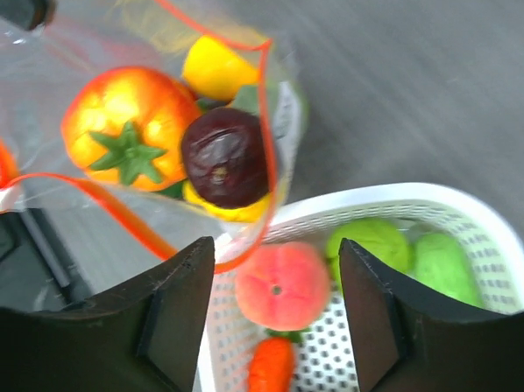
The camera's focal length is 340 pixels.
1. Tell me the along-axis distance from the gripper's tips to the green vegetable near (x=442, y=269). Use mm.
49 millimetres
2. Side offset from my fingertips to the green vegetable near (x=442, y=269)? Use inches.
5.0 inches right
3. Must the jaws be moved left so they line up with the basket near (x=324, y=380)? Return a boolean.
false
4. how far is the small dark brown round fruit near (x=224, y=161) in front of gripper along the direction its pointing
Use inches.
1.2 inches
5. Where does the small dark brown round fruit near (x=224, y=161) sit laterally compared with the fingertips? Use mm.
23 millimetres left
